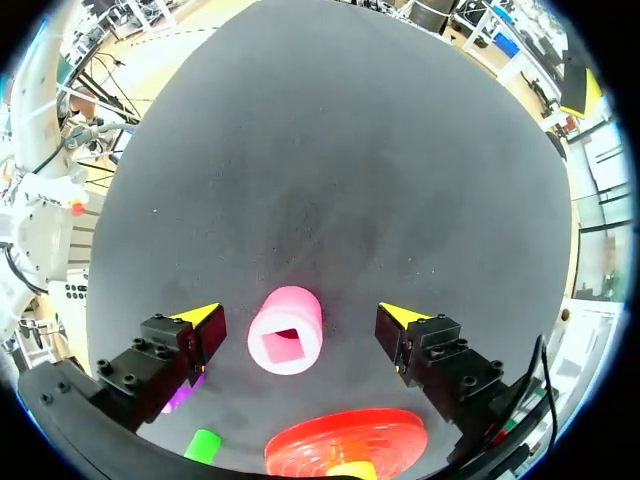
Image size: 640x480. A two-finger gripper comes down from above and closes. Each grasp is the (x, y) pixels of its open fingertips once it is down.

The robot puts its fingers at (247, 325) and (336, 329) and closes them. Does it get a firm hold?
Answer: Yes

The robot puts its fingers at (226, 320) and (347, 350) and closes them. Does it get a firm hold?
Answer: Yes

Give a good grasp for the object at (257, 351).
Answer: [[244, 308], [336, 334]]

